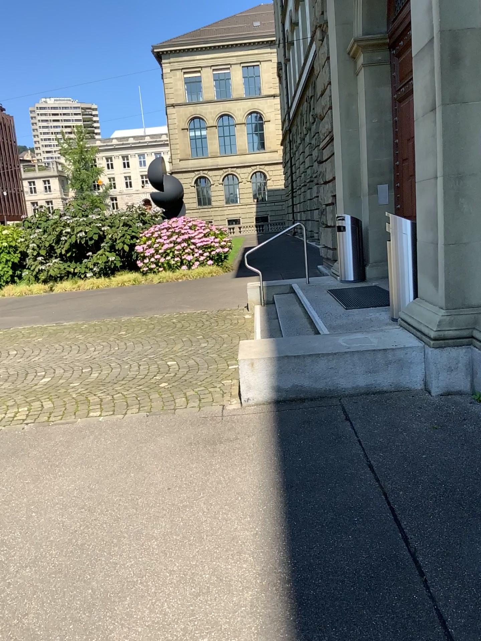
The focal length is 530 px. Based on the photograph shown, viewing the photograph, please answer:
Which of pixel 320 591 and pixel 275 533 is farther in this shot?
pixel 275 533

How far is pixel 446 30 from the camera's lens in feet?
13.1

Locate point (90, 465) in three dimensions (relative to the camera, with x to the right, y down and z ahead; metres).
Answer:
(-0.99, 1.01, 3.55)

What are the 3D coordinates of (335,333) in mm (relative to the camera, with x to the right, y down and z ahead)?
(868, 177, 4820)

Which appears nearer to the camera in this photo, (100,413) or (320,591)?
(320,591)

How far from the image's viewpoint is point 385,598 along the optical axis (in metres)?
2.12

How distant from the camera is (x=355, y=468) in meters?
3.16

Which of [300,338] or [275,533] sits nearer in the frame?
[275,533]

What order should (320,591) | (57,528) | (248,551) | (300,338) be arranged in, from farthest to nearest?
(300,338) > (57,528) > (248,551) > (320,591)

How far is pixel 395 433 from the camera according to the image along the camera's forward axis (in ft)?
11.6

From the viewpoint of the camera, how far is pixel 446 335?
4133 mm

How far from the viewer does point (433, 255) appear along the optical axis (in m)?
4.29

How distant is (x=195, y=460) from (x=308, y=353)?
1348 mm

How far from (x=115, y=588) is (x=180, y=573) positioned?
288mm

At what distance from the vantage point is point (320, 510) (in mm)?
2768

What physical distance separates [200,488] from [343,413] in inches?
52.7

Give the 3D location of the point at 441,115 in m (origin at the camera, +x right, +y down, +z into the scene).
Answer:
(1.52, -1.49, 4.02)

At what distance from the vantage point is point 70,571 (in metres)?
2.49

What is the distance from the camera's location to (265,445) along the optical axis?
11.8 ft

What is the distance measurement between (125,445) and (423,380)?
232 centimetres

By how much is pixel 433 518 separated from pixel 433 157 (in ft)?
9.16

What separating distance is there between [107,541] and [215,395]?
2.28 metres

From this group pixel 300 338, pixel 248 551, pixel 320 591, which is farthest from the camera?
pixel 300 338
